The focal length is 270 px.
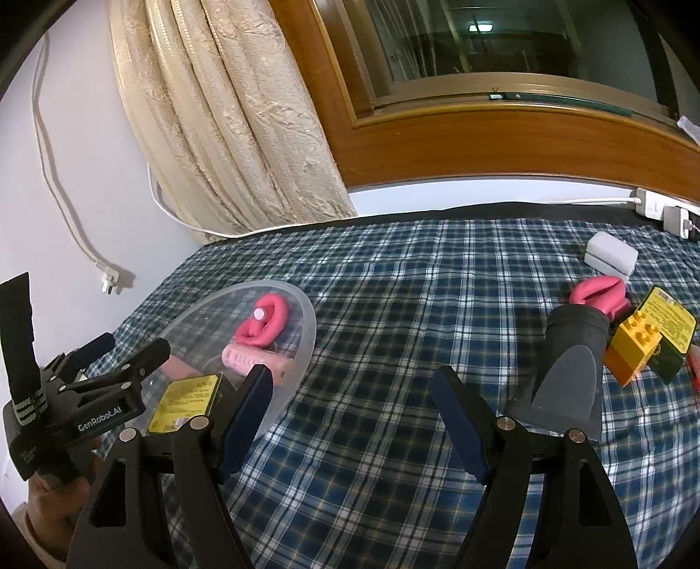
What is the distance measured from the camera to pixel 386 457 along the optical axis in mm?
141

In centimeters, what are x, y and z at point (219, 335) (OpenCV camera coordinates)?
(-15.9, 4.7, 29.6)

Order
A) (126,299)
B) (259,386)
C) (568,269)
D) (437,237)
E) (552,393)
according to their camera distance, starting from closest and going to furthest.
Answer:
(259,386)
(552,393)
(568,269)
(437,237)
(126,299)

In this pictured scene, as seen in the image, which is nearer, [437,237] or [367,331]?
[367,331]

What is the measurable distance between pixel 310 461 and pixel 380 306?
15.5 centimetres

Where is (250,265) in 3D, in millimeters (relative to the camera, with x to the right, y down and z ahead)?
(-172, -54, 435)

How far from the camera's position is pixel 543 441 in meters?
0.060

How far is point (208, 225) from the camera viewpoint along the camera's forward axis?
569 mm

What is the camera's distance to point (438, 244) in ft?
1.040

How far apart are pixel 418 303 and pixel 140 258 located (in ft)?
1.995

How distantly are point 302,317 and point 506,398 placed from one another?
169 mm

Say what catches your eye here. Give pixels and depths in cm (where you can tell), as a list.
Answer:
- power strip [656,210]
- white box [610,258]
- yellow-orange brick [632,346]
- pink clip [600,296]
- bowl [302,333]: 20.5 cm
- grey-black nozzle [569,377]: 11.1 cm

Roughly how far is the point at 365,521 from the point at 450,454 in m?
0.063

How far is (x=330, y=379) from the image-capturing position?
204 millimetres

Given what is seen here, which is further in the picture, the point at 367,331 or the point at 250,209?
the point at 250,209

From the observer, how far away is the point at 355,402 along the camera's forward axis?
0.180 meters

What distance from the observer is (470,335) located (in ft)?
0.649

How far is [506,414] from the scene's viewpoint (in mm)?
135
